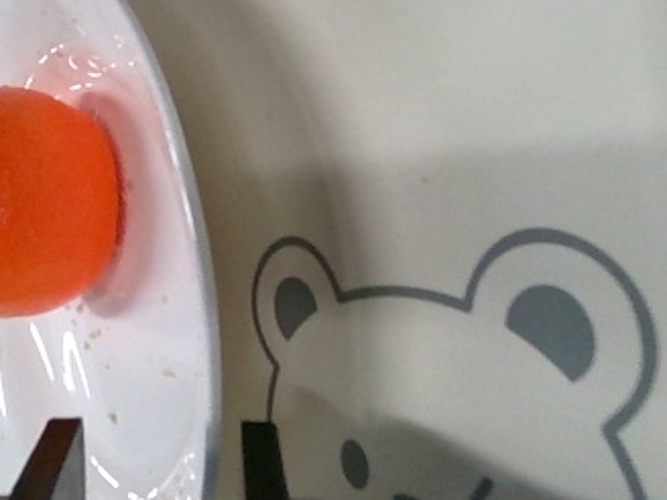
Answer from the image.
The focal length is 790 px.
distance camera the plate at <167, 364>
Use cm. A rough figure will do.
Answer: Seen from the camera, the plate at <167, 364> lies at a depth of 22 cm.
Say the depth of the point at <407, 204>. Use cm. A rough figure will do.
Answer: The camera is separated from the point at <407, 204> by 17 cm.
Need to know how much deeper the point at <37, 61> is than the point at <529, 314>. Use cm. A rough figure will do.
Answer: The offset in depth of the point at <37, 61> relative to the point at <529, 314> is 10 cm.
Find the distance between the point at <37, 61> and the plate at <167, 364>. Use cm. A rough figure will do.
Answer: The vector from the point at <37, 61> to the plate at <167, 364> has a length of 11 cm.
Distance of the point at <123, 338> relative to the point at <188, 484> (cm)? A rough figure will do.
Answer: The direct distance between the point at <188, 484> and the point at <123, 338> works out to 5 cm.
